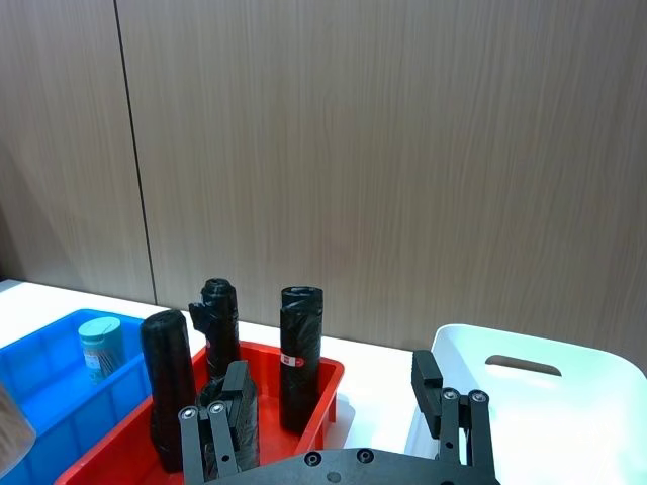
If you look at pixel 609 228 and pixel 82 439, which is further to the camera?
pixel 609 228

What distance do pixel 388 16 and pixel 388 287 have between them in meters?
0.36

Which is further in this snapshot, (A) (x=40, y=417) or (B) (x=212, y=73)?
(B) (x=212, y=73)

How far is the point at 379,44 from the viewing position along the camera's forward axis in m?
0.50

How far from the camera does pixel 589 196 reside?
1.575 ft

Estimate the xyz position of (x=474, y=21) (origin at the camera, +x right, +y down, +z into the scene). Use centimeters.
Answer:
(17.9, -25.9, 46.2)

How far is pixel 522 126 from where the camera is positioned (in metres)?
0.48

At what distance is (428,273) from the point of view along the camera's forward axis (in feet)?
1.88

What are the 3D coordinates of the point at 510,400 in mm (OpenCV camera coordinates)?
(220, 184, 462)

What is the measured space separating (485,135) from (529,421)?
34.5cm

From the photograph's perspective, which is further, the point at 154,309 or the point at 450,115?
the point at 154,309

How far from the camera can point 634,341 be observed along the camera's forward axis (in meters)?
0.52

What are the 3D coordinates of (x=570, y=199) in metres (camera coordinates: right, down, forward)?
(0.308, -0.054, 0.488)

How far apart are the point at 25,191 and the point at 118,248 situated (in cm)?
21.6

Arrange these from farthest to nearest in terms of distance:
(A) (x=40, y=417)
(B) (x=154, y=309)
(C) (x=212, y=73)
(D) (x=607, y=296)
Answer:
(B) (x=154, y=309) → (C) (x=212, y=73) → (D) (x=607, y=296) → (A) (x=40, y=417)

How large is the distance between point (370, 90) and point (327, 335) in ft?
1.25

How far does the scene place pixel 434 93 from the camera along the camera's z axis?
1.634ft

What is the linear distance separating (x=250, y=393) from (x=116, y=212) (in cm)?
65.4

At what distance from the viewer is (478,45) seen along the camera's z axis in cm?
46.8

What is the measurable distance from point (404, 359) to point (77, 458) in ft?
1.39

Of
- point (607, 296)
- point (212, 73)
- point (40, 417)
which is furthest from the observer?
point (212, 73)

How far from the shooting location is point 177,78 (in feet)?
1.95

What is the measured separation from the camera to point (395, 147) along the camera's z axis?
532mm
